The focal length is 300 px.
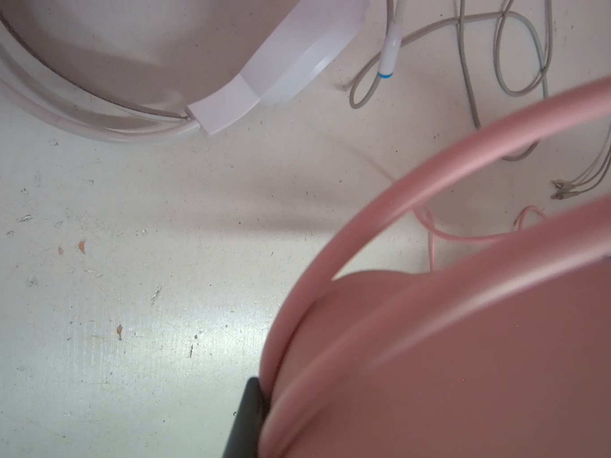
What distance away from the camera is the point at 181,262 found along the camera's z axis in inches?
8.61

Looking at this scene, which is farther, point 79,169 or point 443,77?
point 443,77

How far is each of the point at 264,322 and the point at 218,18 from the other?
0.227 metres

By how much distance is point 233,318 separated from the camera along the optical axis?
0.247m

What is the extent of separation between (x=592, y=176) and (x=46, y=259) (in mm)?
689

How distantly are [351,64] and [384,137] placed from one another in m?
0.071

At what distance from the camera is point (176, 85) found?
0.199 metres

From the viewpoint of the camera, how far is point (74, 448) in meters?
0.199

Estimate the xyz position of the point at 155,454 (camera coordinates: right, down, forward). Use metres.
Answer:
(-0.123, 0.171, 0.230)

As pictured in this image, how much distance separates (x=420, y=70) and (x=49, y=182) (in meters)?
0.328

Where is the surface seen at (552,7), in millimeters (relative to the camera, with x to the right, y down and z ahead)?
(292, -250, 399)

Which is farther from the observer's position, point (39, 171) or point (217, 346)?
point (217, 346)

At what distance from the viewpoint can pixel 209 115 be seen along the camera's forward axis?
0.534 ft

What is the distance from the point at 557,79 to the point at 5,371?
24.90 inches

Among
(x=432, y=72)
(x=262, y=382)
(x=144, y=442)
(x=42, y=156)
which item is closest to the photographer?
(x=262, y=382)

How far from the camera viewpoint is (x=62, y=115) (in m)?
0.168

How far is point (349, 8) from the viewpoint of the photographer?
15.0 cm

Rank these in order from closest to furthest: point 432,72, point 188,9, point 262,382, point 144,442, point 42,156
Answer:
point 262,382 < point 42,156 < point 188,9 < point 144,442 < point 432,72

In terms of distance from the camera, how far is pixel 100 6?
0.559ft

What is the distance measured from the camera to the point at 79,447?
0.657ft

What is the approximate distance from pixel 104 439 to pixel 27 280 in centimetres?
12.7

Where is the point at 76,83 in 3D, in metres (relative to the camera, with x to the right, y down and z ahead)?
(-0.143, -0.086, 0.169)

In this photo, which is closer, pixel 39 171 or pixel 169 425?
pixel 39 171
